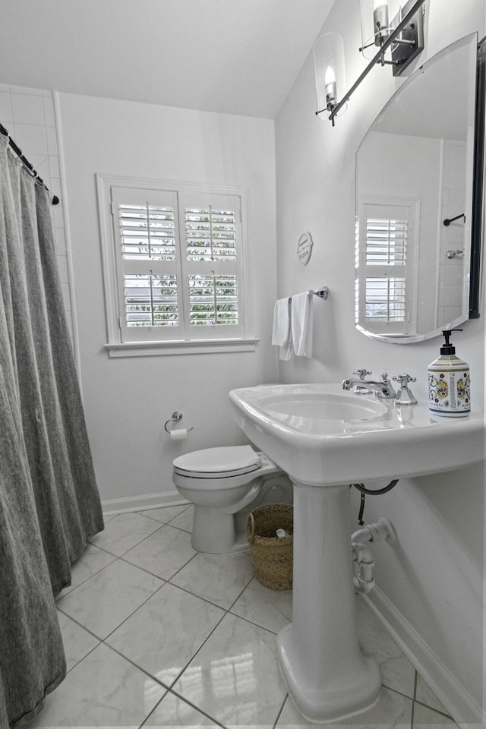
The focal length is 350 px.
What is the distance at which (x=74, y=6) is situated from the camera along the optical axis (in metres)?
1.41

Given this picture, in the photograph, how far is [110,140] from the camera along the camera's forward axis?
6.31 ft

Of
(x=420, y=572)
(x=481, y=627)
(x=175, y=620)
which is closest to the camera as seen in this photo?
(x=481, y=627)

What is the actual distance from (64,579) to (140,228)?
1.75 meters

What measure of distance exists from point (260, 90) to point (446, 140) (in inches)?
55.4

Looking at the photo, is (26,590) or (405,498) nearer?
(26,590)

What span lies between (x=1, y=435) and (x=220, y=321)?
140cm

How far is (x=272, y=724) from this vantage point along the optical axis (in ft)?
3.01

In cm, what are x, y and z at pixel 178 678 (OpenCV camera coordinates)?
(-20, 95, 106)

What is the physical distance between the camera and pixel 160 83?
6.00 ft

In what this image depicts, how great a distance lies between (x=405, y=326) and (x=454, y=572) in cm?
70

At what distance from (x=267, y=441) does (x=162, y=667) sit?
2.84 feet

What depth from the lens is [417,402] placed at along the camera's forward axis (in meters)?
0.99

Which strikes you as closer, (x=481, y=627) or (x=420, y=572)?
(x=481, y=627)

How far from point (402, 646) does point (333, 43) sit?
81.6 inches

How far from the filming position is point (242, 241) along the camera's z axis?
2.15m

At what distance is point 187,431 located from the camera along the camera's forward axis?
2.13m

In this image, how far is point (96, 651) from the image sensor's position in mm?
1153

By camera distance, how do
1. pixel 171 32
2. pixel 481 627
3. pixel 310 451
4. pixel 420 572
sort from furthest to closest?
pixel 171 32 → pixel 420 572 → pixel 481 627 → pixel 310 451

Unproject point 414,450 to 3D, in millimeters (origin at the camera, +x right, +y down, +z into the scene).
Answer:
(348, 175, 710)

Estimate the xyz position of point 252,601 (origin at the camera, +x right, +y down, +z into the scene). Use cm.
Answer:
(4, 92, 135)

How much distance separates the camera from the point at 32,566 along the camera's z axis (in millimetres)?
965

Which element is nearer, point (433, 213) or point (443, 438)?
point (443, 438)
